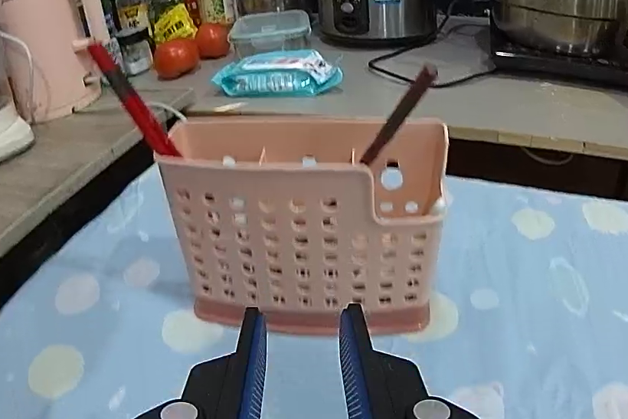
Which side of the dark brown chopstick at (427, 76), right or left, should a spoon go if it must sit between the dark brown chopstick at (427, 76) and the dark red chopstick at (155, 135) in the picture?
left
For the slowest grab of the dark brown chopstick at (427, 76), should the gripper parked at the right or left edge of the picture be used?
left
